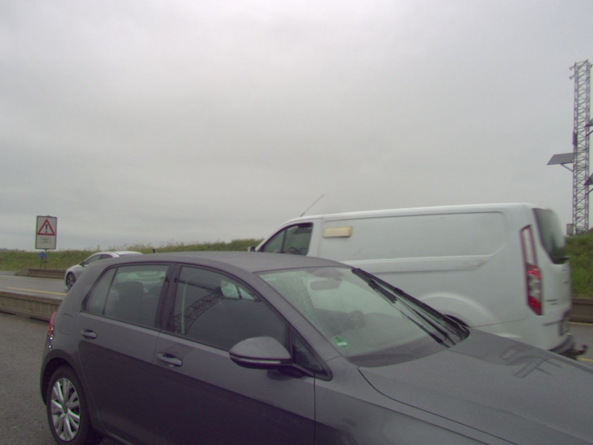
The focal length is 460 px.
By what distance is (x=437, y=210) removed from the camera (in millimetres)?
5525

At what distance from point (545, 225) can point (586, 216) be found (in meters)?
0.32

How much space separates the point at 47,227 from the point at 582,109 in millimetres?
29180

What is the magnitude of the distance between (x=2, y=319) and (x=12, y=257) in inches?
1675

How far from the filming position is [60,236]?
90.8ft

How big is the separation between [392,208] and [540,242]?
155cm

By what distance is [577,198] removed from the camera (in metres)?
4.76

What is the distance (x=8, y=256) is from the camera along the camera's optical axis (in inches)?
1799

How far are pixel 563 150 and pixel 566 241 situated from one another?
85 cm

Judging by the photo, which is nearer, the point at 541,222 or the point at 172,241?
the point at 541,222

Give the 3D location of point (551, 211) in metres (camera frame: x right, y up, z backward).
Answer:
(2.45, 0.10, -4.86)

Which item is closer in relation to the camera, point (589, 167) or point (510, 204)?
point (589, 167)

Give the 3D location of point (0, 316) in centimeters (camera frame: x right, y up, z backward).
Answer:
(-685, -211, -993)

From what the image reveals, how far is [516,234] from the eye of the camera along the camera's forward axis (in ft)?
16.3

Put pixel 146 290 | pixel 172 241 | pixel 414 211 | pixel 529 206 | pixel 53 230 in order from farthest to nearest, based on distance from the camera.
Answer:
pixel 172 241, pixel 53 230, pixel 414 211, pixel 529 206, pixel 146 290

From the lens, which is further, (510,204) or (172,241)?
(172,241)

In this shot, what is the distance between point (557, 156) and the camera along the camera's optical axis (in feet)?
15.8

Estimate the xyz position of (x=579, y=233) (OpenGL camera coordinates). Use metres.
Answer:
(2.61, -0.11, -4.67)

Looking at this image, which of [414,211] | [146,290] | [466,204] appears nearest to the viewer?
[146,290]

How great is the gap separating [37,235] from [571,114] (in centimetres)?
2895

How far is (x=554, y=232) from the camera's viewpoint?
4.79 meters

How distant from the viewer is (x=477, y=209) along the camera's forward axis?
5.27m

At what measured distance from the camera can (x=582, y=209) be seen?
4723 millimetres
